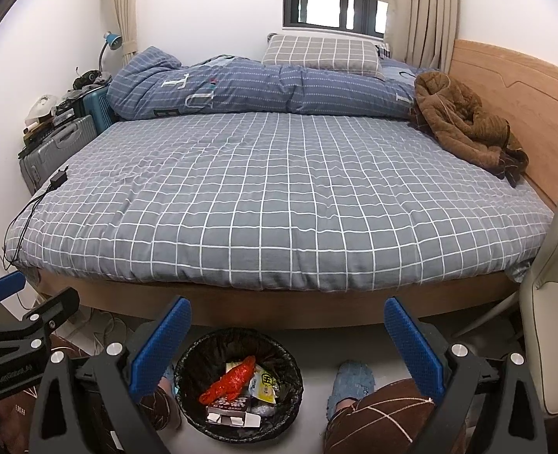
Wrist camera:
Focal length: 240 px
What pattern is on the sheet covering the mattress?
White grid lines on grey
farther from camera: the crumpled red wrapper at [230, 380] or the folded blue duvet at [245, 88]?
the folded blue duvet
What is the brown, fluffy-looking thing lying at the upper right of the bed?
A crumpled brown blanket or garment
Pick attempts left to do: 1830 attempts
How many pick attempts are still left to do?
There are 1830 attempts left to do.
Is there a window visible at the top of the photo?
Yes, part of a dark-framed window shows at the top.
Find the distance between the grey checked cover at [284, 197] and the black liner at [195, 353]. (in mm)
approximately 421 mm
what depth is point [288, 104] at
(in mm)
approximately 974 mm
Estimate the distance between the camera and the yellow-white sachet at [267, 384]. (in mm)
approximately 561 mm
